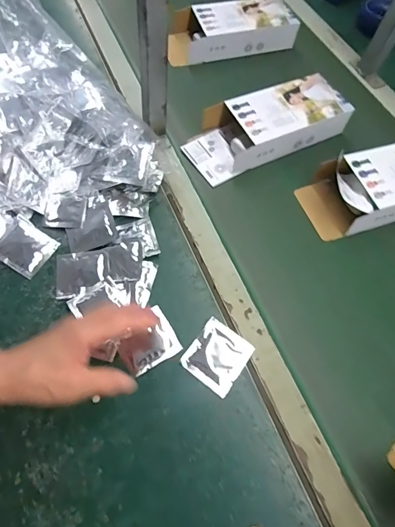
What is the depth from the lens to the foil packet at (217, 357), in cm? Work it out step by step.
Edge pixels: (236, 333), (199, 381)
Actual span across the line of sight ≈ 7.4 cm
Span in pixels = √((236 − 199)² + (381 − 333)²) = 61 px
Focal length ≈ 360 px
Depth = focal length × actual span / span in pixels = 360 × 7.4 / 61 = 43.7 cm
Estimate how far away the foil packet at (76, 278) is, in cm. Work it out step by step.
Edge pixels: (55, 276), (104, 276)
Actual span across the line of sight ≈ 6.5 cm
Span in pixels = 104 − 55 = 49 px
Depth = focal length × actual span / span in pixels = 360 × 6.5 / 49 = 47.8 cm
